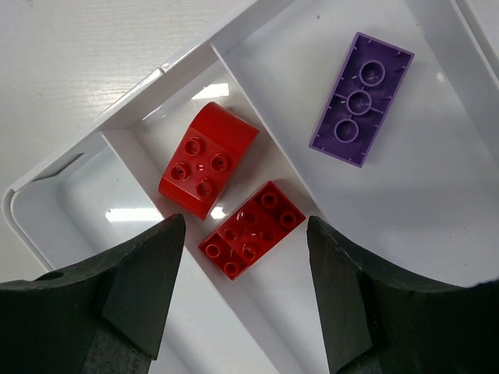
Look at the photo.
To drag a selection box from the center of the red flat lego seen at 251,228 to the center of the purple lego seen at 362,98 in top-origin pixel coordinates, would the y displacement be positive or negative? Answer: negative
After a quarter turn to the left, which edge would the purple lego seen at 362,98 be closer to, the top or bottom? Answer: top
To shrink the gap between the red flat lego seen at 251,228 and the purple lego seen at 362,98, which way in the picture should the red flat lego seen at 251,228 be slid, right or left? Answer: right
Sweeping a ruler's edge bottom-to-top across the picture, which object does it meet first, the purple lego seen at 362,98 or the red rounded lego seen at 207,160? Answer: the red rounded lego
